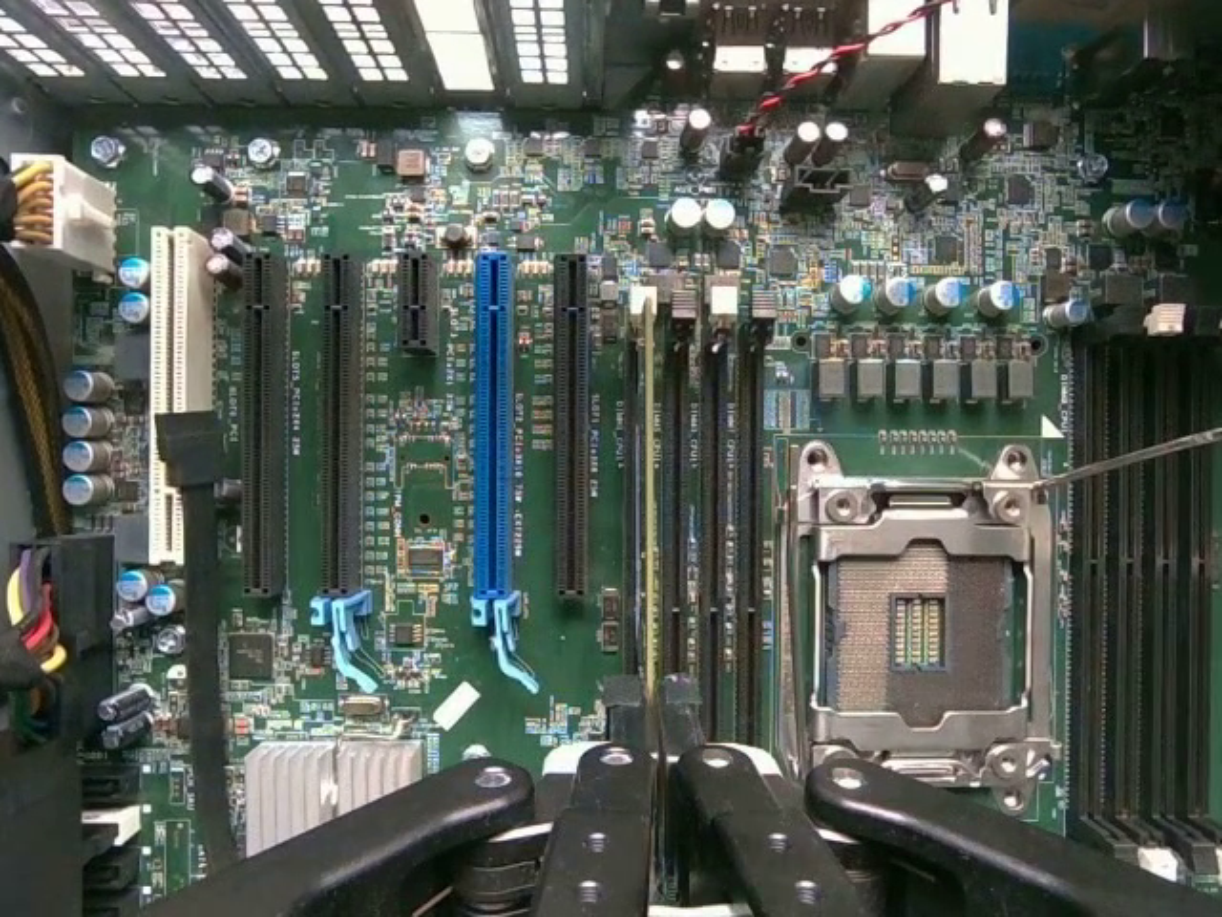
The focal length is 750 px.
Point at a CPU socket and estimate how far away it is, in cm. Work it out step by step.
Pixel: (930, 568)
Opposite edges: (810, 629), (1050, 624)
Size in pixels = sqrt((1050 - 810)**2 + (629 - 624)**2) = 240 px
True size ~ 6.8 cm
Depth = focal length * true size / size in pixels = 750 * 6.8 / 240 = 21.2 cm
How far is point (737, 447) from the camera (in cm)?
20.4
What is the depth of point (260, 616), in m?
0.203
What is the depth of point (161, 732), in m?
0.203
